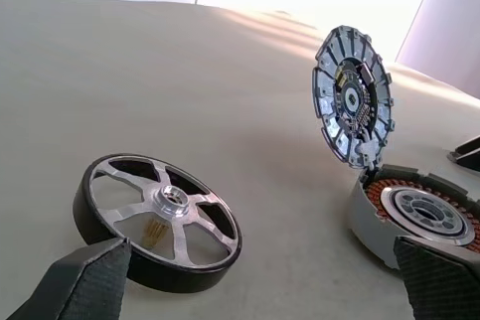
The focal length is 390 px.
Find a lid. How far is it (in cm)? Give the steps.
Position in the image: (351, 79)
Opposite edges: (349, 26), (356, 167)
Size in pixels = √((356 − 349)² + (167 − 26)²) = 141 px
True size ≈ 9.0 cm
Depth = focal length × true size / size in pixels = 390 × 9.0 / 141 = 24.9 cm
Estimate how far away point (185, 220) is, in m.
0.182
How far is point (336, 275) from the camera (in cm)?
21.8
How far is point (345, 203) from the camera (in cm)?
28.3
